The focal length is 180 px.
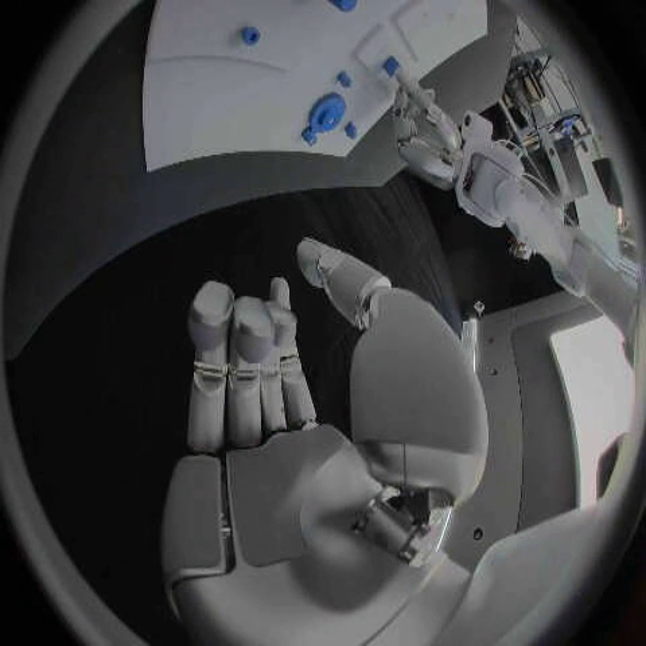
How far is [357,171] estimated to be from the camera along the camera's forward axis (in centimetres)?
46.0

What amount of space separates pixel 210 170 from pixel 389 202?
1594 mm

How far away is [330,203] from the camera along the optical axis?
92.6 cm

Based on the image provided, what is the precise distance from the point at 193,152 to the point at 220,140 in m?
0.034

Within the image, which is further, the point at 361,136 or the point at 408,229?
the point at 408,229

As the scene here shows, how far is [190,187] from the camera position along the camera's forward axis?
18.7 cm

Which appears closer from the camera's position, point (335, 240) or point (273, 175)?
point (273, 175)

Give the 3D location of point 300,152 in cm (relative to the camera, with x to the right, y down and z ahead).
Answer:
(-3.0, -24.1, 27.0)

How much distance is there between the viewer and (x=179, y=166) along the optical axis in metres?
0.147

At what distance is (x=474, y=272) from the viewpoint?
2522 millimetres

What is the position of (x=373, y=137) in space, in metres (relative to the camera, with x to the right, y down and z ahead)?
(0.129, -0.340, 0.326)

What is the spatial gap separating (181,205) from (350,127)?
294 mm

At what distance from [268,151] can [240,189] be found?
7.5 cm

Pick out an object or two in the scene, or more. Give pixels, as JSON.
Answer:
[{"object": "board", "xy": [229, 94]}]

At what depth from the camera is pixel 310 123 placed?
20.3 centimetres

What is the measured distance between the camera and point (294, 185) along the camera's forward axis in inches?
14.10

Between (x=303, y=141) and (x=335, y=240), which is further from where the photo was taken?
(x=335, y=240)

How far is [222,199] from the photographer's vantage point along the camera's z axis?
0.844ft
